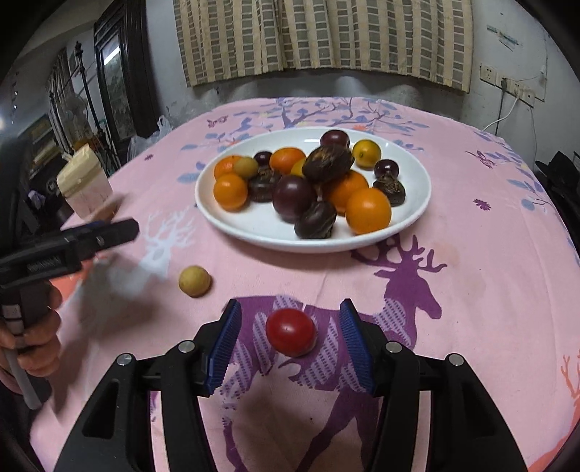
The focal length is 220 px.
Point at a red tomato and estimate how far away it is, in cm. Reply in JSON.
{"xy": [290, 332], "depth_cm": 12.0}
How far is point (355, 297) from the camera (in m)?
0.154
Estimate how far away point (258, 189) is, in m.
0.217
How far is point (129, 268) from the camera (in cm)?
19.6
